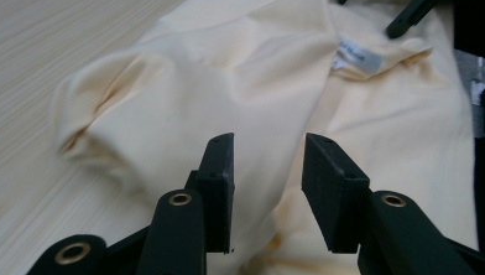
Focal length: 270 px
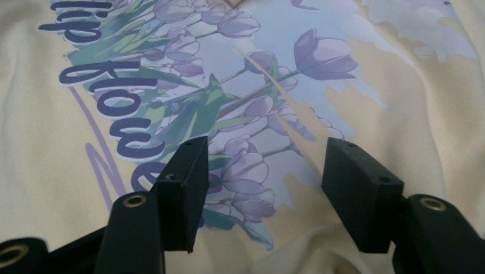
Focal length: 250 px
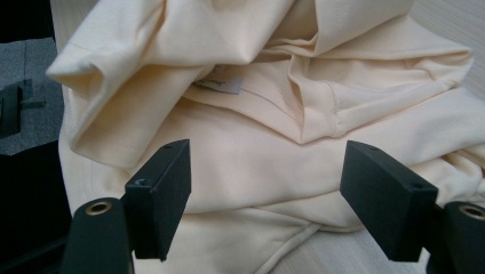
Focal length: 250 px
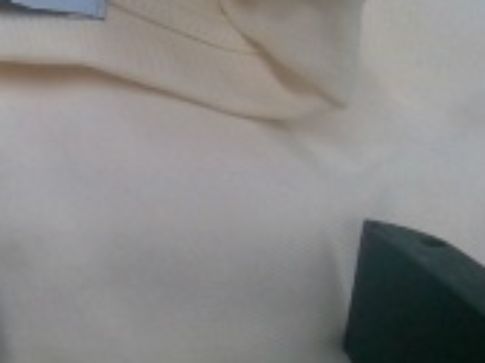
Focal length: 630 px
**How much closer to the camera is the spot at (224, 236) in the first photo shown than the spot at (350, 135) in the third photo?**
67 mm

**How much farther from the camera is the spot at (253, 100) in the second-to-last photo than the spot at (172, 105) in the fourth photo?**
57 mm

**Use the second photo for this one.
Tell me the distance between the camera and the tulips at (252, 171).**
~111 mm

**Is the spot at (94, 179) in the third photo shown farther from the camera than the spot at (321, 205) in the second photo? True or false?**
True

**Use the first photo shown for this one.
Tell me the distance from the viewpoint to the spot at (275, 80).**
~194 mm

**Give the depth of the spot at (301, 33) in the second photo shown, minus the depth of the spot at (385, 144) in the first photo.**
-47 mm

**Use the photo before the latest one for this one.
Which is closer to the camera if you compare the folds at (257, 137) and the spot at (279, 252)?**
The spot at (279, 252)

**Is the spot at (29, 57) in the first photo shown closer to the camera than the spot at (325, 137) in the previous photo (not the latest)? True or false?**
False

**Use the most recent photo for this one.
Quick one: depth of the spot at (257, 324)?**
~91 mm

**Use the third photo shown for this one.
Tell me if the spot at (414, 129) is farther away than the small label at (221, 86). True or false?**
False

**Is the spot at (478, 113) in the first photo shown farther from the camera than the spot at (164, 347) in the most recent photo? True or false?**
True

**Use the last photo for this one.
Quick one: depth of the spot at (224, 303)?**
~91 mm

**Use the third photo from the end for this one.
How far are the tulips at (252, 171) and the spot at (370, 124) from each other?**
~62 mm

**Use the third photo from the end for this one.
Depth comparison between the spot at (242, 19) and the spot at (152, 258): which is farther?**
The spot at (242, 19)

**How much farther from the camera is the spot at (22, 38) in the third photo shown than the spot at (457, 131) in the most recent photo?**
1007 mm

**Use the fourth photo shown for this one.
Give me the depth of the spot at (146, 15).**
~107 mm

